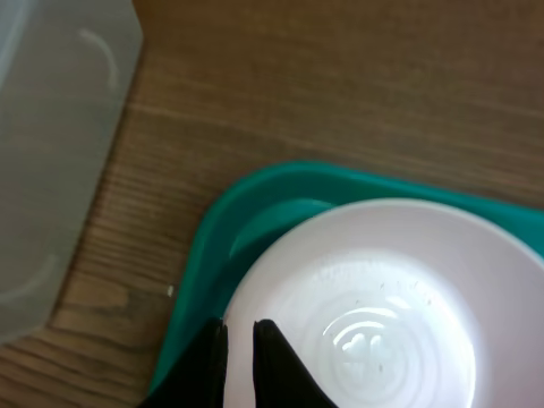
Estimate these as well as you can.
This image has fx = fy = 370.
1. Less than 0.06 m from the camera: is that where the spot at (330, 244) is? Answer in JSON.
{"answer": false}
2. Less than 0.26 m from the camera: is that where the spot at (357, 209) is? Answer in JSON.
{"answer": true}
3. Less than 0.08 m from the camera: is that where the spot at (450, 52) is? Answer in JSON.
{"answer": false}
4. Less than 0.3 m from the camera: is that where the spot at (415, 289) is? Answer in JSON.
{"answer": true}
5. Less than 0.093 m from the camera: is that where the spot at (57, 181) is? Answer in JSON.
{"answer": false}
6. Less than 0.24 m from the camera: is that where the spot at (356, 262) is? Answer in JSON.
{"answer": true}
